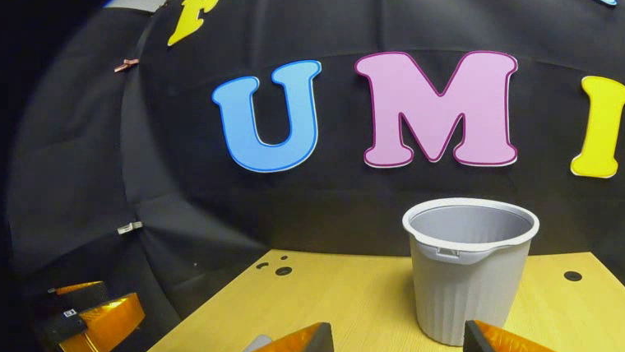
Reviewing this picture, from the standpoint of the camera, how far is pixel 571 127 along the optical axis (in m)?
0.347

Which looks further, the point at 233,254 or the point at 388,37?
the point at 233,254

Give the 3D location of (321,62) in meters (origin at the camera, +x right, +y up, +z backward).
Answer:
(0.001, 0.299, -0.567)

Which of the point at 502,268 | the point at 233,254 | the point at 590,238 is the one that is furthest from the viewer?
the point at 233,254

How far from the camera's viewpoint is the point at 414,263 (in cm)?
32.2

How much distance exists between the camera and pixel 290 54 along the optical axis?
0.588 m

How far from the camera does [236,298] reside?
56.3 cm

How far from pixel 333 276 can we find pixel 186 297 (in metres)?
0.598

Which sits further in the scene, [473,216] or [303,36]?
[303,36]

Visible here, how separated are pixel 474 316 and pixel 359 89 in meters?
0.532

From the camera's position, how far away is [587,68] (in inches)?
11.21

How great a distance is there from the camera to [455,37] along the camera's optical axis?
16.74 inches

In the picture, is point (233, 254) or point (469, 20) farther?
point (233, 254)

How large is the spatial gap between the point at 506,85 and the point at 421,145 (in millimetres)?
244

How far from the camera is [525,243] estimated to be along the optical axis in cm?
21.2

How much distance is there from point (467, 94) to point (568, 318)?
53.6 cm

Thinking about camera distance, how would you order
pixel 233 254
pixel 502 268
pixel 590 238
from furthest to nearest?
pixel 233 254, pixel 590 238, pixel 502 268

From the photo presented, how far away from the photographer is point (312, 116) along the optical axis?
0.608m

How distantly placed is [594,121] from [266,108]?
777 mm

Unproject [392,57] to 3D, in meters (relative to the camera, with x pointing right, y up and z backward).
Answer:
(0.148, 0.296, -0.498)

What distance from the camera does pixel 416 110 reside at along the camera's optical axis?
1.673 ft

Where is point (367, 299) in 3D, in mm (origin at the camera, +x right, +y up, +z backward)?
(102, -290, -481)

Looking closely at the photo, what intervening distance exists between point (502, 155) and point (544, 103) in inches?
6.70
